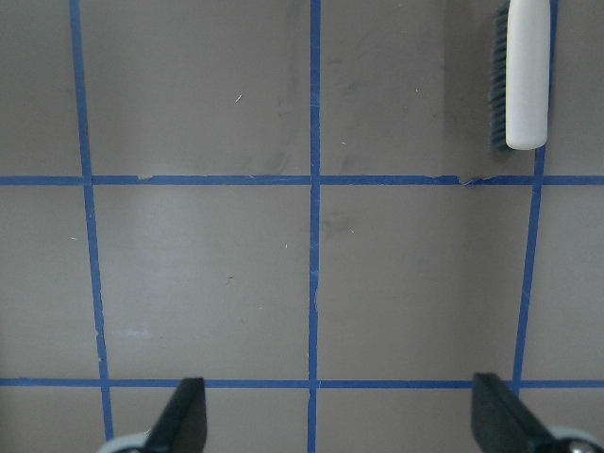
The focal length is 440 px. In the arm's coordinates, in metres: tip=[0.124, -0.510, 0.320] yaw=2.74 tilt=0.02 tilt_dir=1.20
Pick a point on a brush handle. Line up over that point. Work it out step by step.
Brush handle: at (527, 58)
Where the gripper would land: (317, 244)
Offset right in the image ≈ 0.187 m
Offset up in the image ≈ 0.173 m
Image right, in the arm's axes = (cos(yaw), sin(yaw)) = (cos(2.74), sin(2.74)) = (-0.920, 0.391)
Image up, in the arm's axes = (-sin(yaw), cos(yaw)) = (-0.391, -0.920)
Move = offset right * image right + offset up * image up = 0.187 * (-0.920, 0.391) + 0.173 * (-0.391, -0.920) = (-0.240, -0.086) m
New position = tip + move = (0.124, -0.510) + (-0.240, -0.086) = (-0.116, -0.596) m
Length of the move = sqrt((-0.240)^2 + (-0.086)^2) = 0.255 m
Lined up before the move (within 0.02 m)? 0.255 >= 0.02, so no
